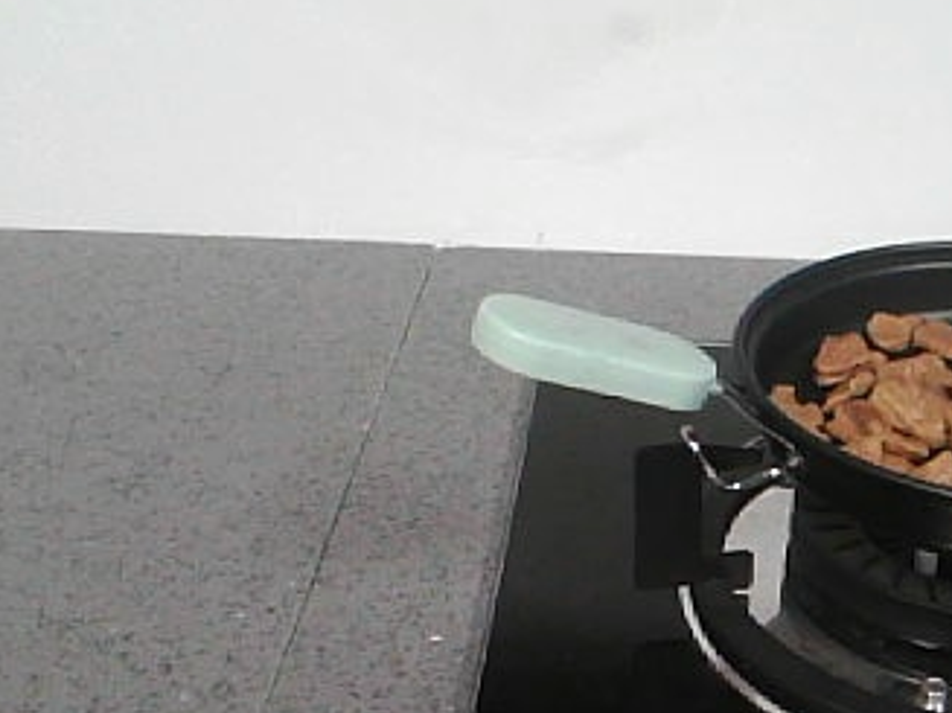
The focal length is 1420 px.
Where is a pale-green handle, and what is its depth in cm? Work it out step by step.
Position in the image: (542, 341)
Endpoints: (472, 325), (717, 379)
Size in pixels = sqrt((717 - 472)**2 + (379 - 325)**2) = 251 px
Actual size ~ 6.3 cm
Distance from the camera = focal length * actual size / size in pixels = 1420 * 6.3 / 251 = 35.6 cm
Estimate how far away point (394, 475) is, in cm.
51.6
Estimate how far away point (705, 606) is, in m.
0.427
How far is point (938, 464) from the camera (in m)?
0.387
